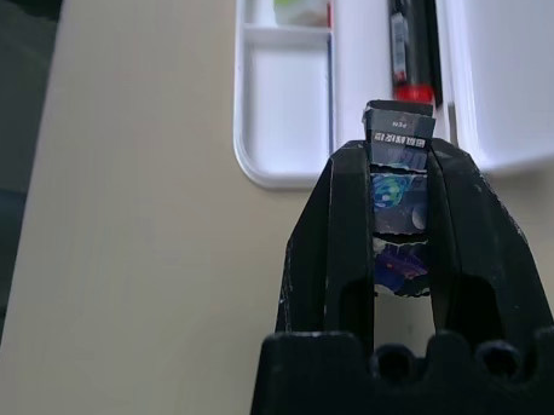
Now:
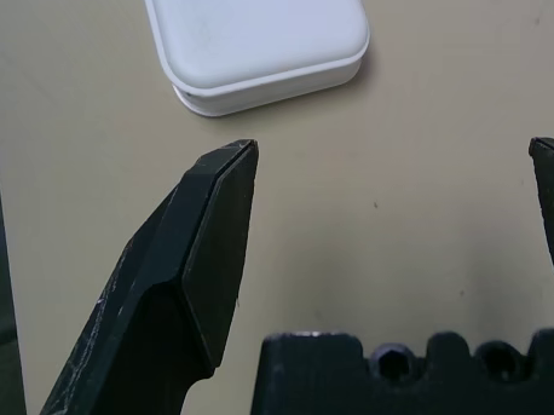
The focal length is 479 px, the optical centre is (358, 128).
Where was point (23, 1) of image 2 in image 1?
[105, 12]
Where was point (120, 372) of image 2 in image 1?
on the gripper
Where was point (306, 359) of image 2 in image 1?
on the gripper
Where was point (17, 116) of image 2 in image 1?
[63, 135]
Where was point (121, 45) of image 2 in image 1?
[191, 84]
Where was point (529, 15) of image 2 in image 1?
out of view
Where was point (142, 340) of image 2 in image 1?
on the gripper
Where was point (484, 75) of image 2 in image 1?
out of view
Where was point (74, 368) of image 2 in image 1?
on the gripper
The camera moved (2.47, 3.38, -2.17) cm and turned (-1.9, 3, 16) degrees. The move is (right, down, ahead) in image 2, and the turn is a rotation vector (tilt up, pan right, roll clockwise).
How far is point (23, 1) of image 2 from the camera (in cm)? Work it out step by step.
Match in image 1: (105, 12)
Lens distortion: small
Without the rotation = (105, 12) rotated by (1.9, -3, -16) degrees = (45, 72)
Shift in y = 72 - 1 = 71 px
Pixels from centre = 72 - 128 = -56 px
Depth = (focal length * move down - pixels from centre * move ahead) / shift = (479 * 3.38 - (-56) * (-2.17)) / 71 = (1619.02 - 121.52) / 71 = 1497.5 / 71 = 21.1 cm
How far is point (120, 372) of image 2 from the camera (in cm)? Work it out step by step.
Match in image 1: it moves with the camera, so can't triangulate
Depth ~ 6.5 cm
